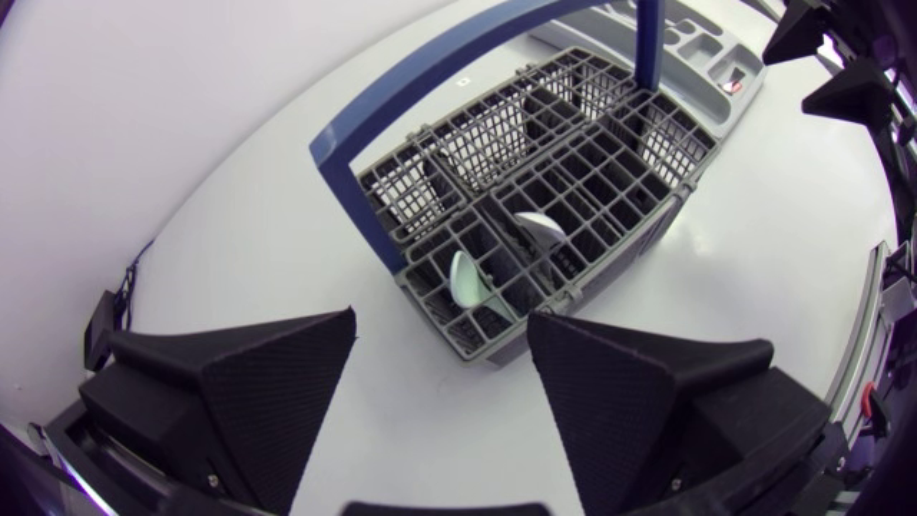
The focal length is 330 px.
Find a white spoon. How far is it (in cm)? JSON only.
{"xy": [469, 291], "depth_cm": 15.7}
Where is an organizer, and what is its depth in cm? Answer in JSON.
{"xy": [575, 148], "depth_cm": 18.3}
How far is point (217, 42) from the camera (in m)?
0.378
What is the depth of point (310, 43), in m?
0.491
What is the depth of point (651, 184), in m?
0.162
